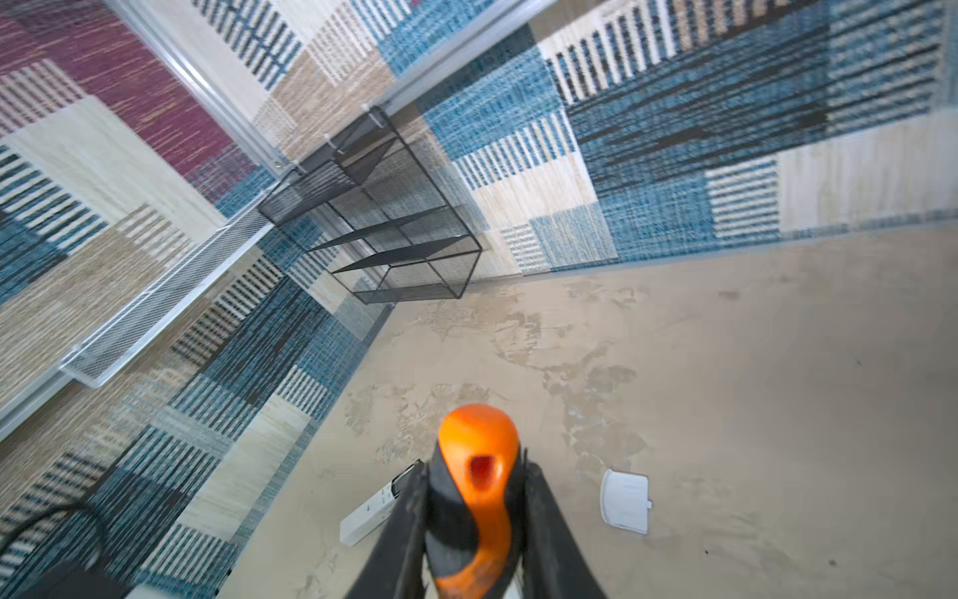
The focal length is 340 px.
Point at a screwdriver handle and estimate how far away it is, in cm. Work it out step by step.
Location: (474, 506)
Edge pixels: (427, 501), (522, 502)
Size in the image = sqrt((522 - 427)^2 + (502 - 501)^2) = 95 px
True size ≈ 2.2 cm
Depth = focal length * true size / size in the image = 340 * 2.2 / 95 = 7.9 cm
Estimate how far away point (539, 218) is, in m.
0.606
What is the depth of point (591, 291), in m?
0.561
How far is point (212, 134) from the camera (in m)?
0.701
